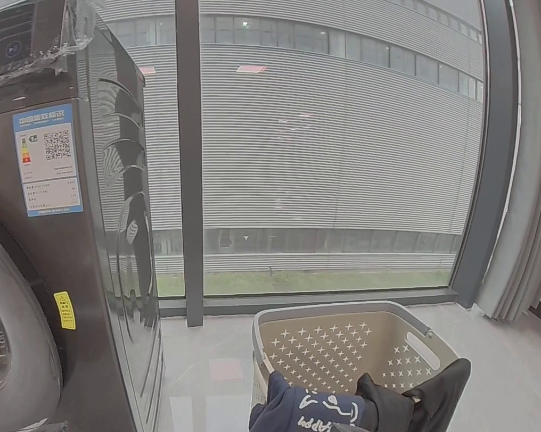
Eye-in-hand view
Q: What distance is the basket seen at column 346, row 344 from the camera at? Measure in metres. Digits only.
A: 0.628
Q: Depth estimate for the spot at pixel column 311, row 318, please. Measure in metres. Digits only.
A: 0.580
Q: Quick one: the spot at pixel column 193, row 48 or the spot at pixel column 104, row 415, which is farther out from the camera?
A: spot at pixel column 193, row 48
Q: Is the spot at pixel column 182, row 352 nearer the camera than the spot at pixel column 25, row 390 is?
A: No
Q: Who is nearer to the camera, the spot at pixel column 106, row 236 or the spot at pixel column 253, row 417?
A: spot at pixel column 106, row 236
